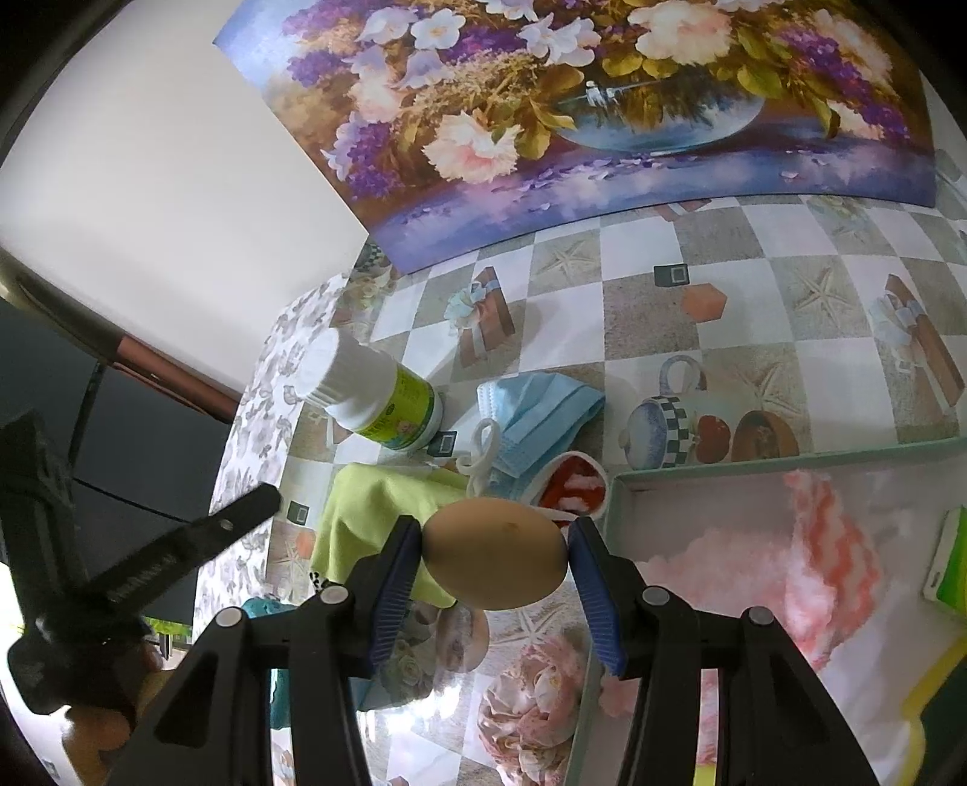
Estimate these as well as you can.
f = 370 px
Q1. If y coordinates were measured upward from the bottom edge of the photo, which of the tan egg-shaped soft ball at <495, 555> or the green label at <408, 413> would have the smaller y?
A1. the tan egg-shaped soft ball

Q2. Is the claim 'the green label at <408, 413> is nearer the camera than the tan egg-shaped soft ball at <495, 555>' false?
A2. yes

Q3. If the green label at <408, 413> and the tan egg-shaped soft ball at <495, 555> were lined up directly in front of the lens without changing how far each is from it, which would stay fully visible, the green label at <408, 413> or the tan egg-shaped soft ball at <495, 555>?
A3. the tan egg-shaped soft ball

